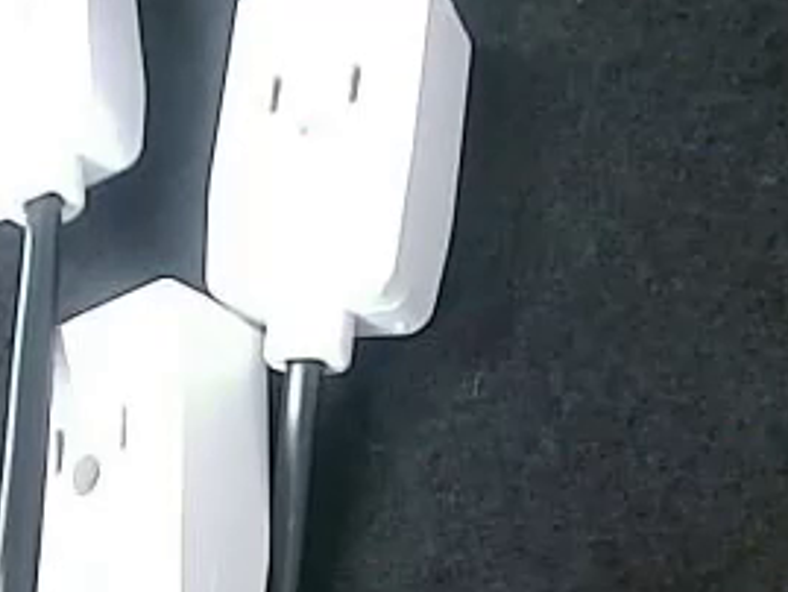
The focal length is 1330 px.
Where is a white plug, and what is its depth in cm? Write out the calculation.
Location: (350, 57)
Opposite edges: (217, 148), (455, 174)
Size in the image = √((455 − 217)² + (174 − 148)²) = 239 px
Real size ≈ 3.2 cm
Distance = focal length × real size / size in the image = 1330 × 3.2 / 239 = 17.8 cm
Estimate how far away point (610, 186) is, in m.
0.180
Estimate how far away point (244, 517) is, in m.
0.166
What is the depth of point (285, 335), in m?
0.172
